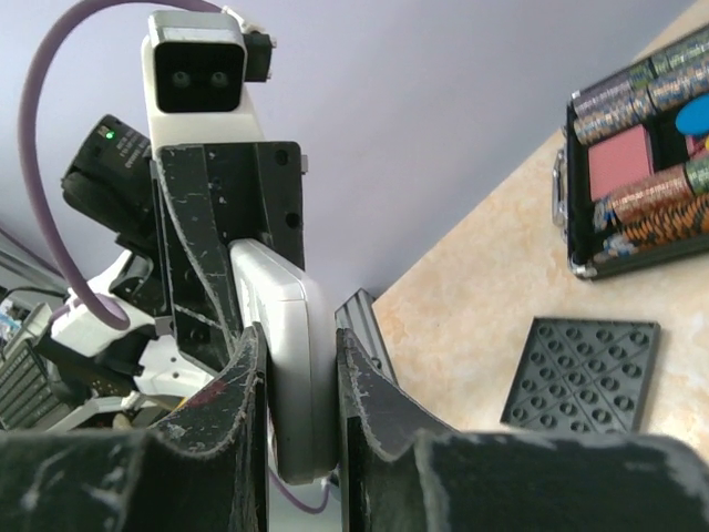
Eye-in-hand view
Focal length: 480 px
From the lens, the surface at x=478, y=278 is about 67.8 cm away.
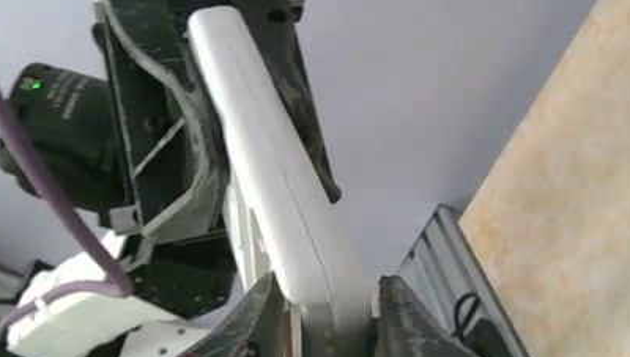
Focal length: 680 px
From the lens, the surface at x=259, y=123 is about 15.9 cm away.
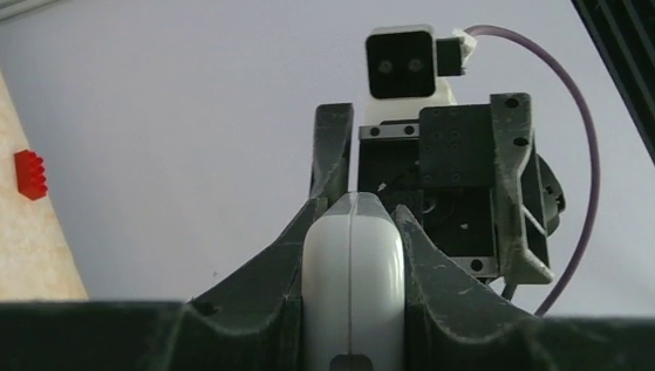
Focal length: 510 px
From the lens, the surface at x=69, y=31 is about 84.0 cm away.
